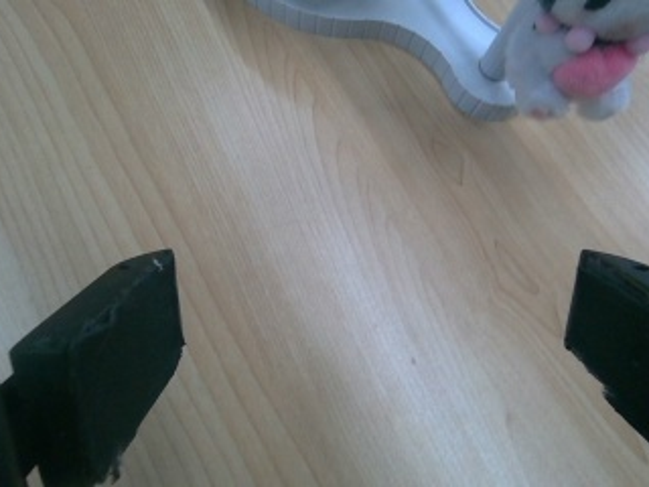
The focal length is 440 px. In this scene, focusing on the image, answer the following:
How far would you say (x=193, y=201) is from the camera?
23.7 cm

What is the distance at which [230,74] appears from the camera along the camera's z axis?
26.3 cm

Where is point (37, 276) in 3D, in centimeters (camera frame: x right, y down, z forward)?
(-14.1, 1.6, 21.8)

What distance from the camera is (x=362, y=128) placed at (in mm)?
261

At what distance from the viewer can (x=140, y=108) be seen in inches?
9.87

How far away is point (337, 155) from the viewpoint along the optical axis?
254 mm

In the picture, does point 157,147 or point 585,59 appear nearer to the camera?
point 585,59

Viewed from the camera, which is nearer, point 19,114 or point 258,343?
point 258,343

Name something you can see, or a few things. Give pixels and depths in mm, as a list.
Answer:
- plush toy (579, 51): 191 mm

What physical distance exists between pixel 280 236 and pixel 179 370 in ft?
0.27

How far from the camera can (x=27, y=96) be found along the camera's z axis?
9.68 inches

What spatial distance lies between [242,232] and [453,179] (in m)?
0.12

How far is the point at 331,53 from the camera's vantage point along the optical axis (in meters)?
0.28

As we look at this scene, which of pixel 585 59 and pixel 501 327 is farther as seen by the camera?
pixel 501 327

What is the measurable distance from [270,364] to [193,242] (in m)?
0.07

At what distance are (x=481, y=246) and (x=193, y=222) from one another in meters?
0.16

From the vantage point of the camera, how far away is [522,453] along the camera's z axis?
0.706ft

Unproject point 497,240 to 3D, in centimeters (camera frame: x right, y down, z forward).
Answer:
(9.8, -0.2, 24.8)
